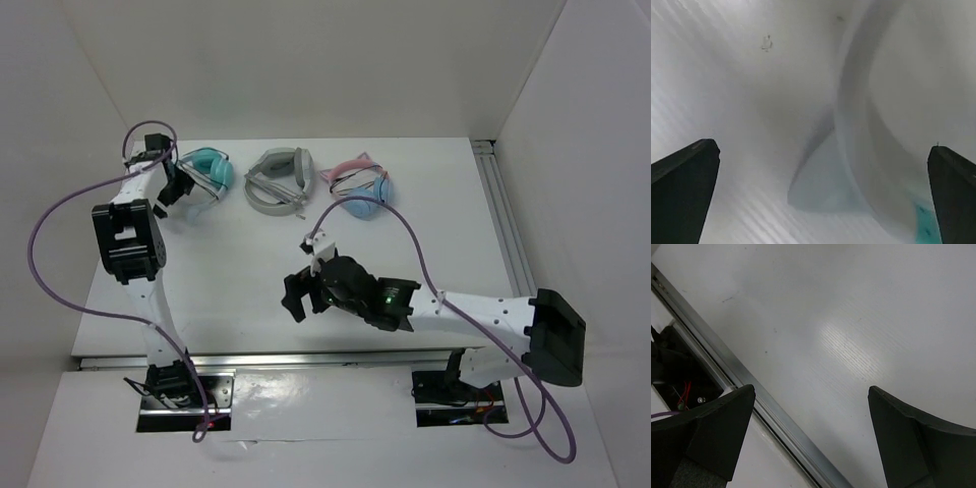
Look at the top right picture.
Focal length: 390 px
**Question:** distance from camera to point 864,196 (centimetres)?
**Answer:** 20.2 centimeters

**Question:** Which is the more distant of the small cat ear @ 823,180 and point 788,36?
**Answer:** The small cat ear @ 823,180

**Question:** Distance of point 801,66 from the lens (centimetres)?
**Answer:** 17.6 centimeters

**Question:** More than 10 centimeters between the camera and point 902,240?
**Answer:** Yes

**Question:** How far away from the viewer does point 822,183 sit (centimetres)?
**Answer:** 19.9 centimeters

**Question:** Report the depth value at point 796,72. I need it in centimetres.
**Answer:** 17.6 centimeters

**Question:** How far off is point 889,161 from whoever took this picture (centimetres)?
**Answer:** 19.6 centimeters

**Question:** Point 796,72 from point 864,196, distance (centimetres)?
**Answer:** 7.4 centimeters

